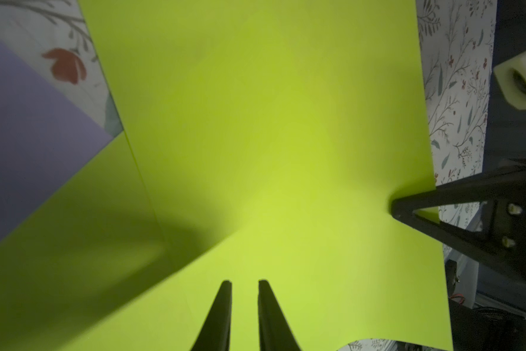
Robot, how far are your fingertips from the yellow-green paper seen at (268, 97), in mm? 97
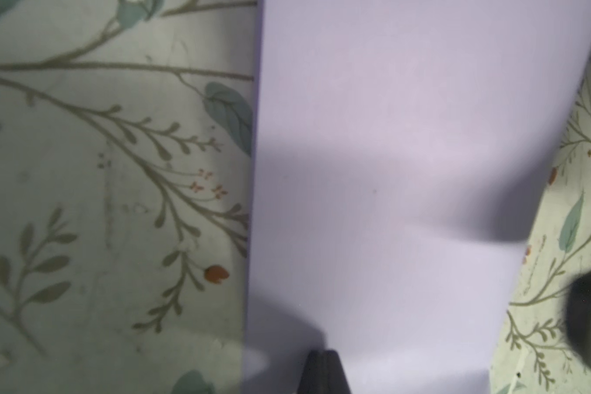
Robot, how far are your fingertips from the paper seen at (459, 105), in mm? 87
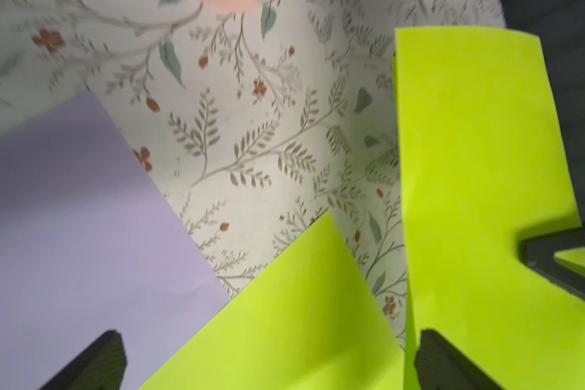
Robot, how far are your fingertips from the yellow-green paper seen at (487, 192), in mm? 170
